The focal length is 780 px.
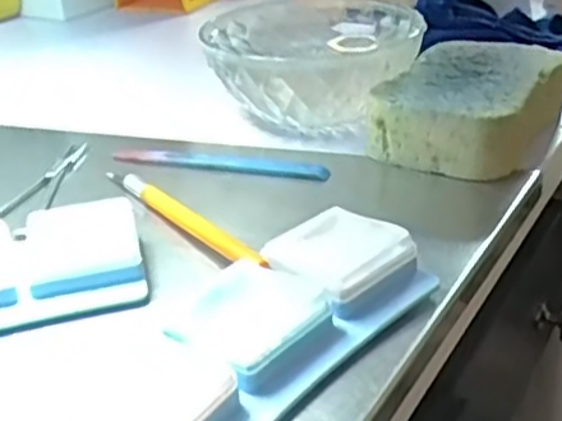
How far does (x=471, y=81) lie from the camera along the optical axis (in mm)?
398

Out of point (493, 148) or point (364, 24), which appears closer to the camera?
point (493, 148)

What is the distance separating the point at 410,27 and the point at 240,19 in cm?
10.3

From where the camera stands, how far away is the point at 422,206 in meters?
0.360

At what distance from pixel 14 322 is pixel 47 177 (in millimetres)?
120

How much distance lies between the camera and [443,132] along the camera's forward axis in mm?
357

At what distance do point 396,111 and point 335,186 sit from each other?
0.046 metres

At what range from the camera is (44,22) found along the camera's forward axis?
2.217 ft

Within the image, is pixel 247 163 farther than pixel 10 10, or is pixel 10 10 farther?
pixel 10 10

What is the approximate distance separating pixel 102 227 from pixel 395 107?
14.8 cm

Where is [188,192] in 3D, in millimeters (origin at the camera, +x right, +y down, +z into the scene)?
(-44, -9, 378)

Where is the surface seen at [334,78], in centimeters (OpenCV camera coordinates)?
(2.6, -6.4, 37.8)

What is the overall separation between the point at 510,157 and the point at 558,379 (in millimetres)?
485

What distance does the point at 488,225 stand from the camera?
334 mm

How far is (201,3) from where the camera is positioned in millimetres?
690

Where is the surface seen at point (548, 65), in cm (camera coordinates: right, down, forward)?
(13.9, -7.5, 40.1)

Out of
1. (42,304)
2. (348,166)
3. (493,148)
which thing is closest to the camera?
(42,304)

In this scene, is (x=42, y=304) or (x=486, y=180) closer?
(x=42, y=304)

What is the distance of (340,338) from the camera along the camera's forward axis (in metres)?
0.257

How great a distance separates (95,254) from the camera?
300mm

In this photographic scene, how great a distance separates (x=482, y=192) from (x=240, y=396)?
17.3 centimetres

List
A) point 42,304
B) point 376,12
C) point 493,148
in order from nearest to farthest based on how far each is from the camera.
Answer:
point 42,304 → point 493,148 → point 376,12

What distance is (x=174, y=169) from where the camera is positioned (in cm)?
39.0
